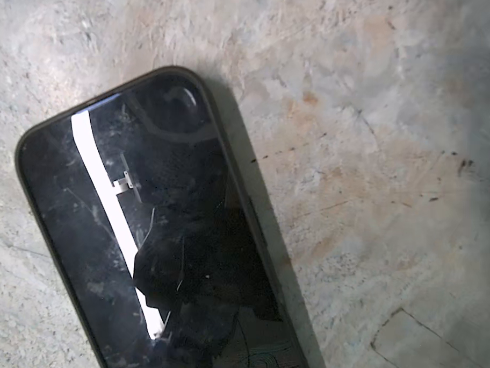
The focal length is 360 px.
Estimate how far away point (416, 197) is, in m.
0.13
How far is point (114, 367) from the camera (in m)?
0.14
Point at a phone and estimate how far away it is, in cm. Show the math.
Pixel: (127, 173)
Edges: (84, 327), (269, 259)
Apparent span = √((269 − 84)² + (327 − 259)²) = 197 px
True span ≈ 7.4 cm
Depth = focal length × true span / apparent span = 360 × 7.4 / 197 = 13.5 cm
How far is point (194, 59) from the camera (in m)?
0.13
